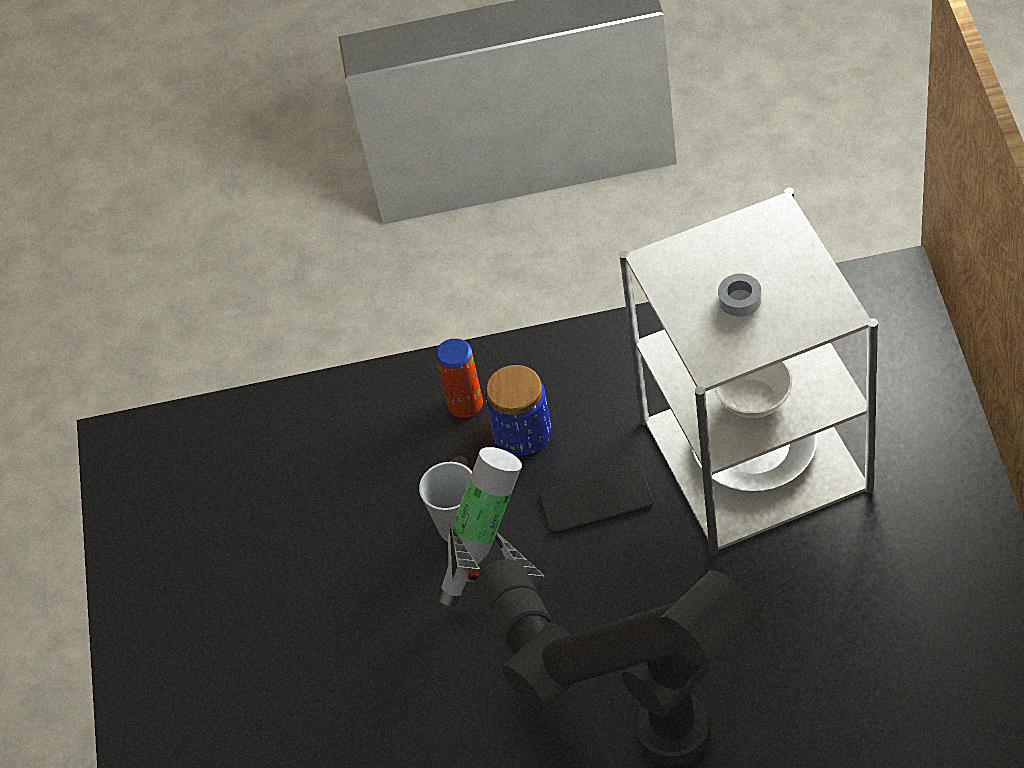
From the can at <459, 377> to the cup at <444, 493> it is 0.17 meters.
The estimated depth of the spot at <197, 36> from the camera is 5.07 meters.
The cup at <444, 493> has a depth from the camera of 3.15 meters.
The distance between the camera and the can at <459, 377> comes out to 3.20 meters.
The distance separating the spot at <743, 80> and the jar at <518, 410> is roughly 1.85 meters.
